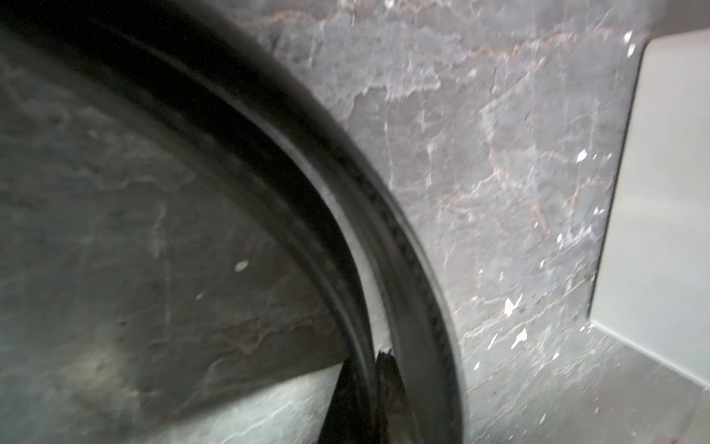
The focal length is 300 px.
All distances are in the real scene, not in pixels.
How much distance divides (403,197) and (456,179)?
0.02m

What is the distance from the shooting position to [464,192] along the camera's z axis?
10.8 cm

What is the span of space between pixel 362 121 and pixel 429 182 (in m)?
0.03

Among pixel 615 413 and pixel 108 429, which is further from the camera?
pixel 615 413

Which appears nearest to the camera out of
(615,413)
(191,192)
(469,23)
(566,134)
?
(191,192)

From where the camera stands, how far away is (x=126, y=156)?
6.4cm

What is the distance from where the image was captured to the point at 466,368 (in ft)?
0.44

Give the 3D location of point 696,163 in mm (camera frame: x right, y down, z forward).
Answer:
(153, -24, 124)

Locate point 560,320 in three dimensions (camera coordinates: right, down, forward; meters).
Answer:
(0.118, 0.052, 0.165)

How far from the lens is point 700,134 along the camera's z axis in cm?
12.1

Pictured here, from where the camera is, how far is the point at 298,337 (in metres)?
0.09

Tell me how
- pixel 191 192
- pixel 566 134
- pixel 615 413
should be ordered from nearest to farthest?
pixel 191 192 < pixel 566 134 < pixel 615 413

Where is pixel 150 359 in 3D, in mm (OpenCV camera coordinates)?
(-49, 31, 75)

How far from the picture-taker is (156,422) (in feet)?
0.26

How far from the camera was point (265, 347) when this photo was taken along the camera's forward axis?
87 mm

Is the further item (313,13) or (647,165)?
(647,165)

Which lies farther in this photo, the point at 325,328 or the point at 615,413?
the point at 615,413

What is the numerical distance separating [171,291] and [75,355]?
2.2cm

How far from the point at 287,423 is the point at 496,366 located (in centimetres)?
10.4

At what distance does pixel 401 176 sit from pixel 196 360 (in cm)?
7.4

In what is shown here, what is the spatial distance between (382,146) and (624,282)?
0.17 metres

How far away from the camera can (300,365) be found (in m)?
0.09

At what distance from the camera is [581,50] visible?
4.58 inches
